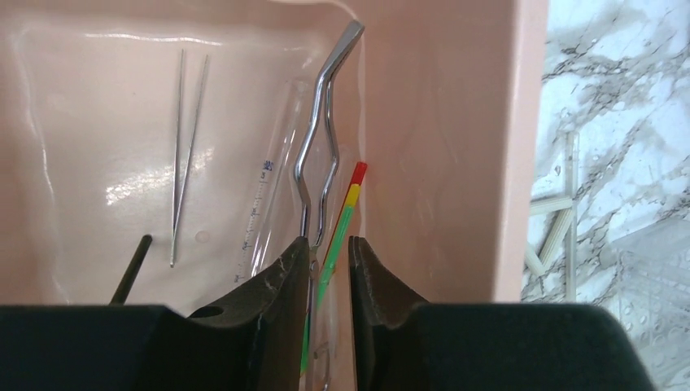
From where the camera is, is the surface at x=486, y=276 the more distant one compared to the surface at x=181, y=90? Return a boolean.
false
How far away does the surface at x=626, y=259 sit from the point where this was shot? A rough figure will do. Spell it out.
thirteen inches
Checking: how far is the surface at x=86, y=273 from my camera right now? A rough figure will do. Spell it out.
eight inches
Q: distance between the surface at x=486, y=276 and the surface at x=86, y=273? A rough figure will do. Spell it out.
eight inches
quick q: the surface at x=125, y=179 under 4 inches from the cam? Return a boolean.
false
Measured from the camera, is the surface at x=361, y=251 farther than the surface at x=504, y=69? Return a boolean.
true
